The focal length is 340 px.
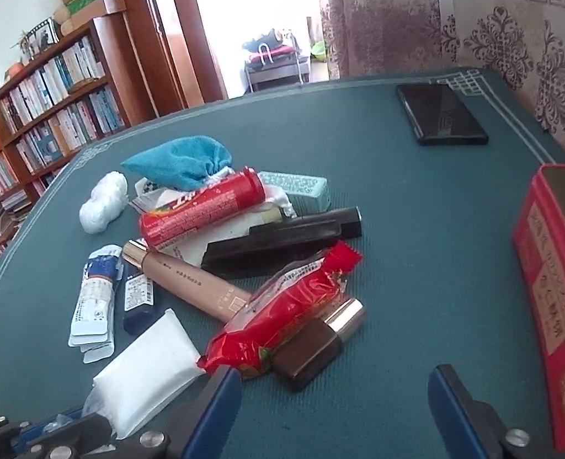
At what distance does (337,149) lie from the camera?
341 mm

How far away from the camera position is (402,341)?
17.6 centimetres

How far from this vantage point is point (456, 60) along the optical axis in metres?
0.464

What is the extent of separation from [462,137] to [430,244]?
0.152 meters

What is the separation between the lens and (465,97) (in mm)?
389

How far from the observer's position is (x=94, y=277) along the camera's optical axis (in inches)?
9.90

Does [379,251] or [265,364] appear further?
[379,251]

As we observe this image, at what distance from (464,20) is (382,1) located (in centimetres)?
12.9

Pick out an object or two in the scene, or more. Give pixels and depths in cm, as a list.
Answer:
- red tin (556, 292): 13.3 cm

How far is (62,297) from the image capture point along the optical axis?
0.293 m

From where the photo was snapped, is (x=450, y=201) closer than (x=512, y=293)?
No

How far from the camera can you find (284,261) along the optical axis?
0.229 metres

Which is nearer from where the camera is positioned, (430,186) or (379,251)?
(379,251)

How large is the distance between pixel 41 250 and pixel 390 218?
436mm

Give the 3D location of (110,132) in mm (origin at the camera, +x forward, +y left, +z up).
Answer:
(1354, 773, 450)

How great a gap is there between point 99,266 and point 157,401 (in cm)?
13.9

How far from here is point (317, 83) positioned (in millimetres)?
514

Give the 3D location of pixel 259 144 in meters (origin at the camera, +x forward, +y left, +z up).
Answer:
(0.392, 0.029, 0.099)
